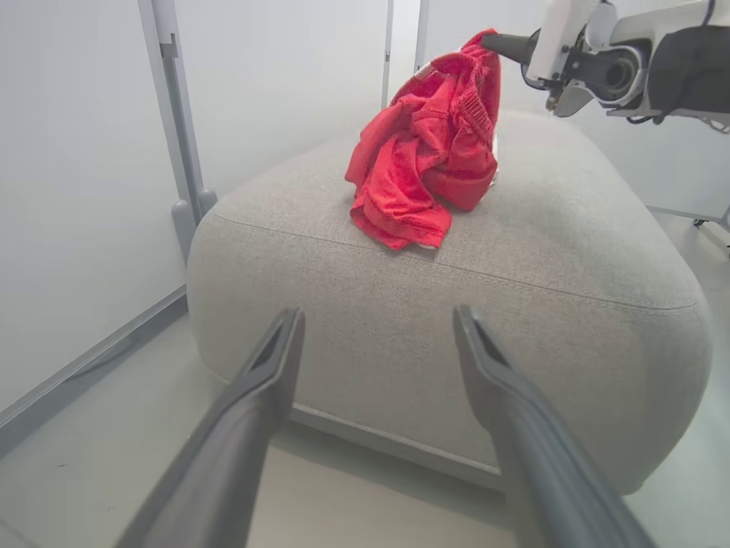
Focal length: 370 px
Tip to tip, the clothing seen at 423,158 measures about 0.199 m.
The real width of the clothing seen at 423,158 is roughly 0.122 m.
In this image, the depth of the clothing seen at 423,158 is roughly 0.344 m.
